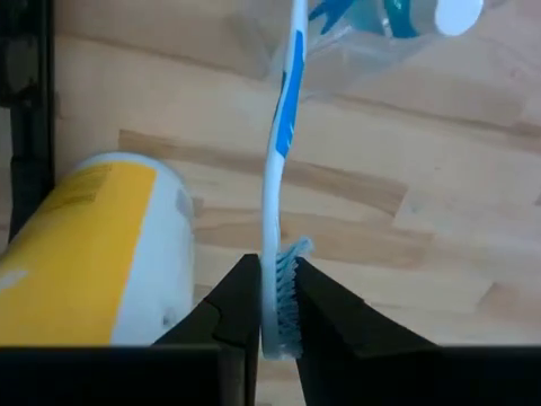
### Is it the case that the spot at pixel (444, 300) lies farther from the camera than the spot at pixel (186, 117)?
yes

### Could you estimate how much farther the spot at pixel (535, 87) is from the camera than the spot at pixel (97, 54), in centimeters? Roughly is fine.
7 cm

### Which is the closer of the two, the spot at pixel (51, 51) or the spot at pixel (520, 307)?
the spot at pixel (51, 51)

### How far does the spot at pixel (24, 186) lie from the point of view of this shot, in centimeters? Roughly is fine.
23 cm

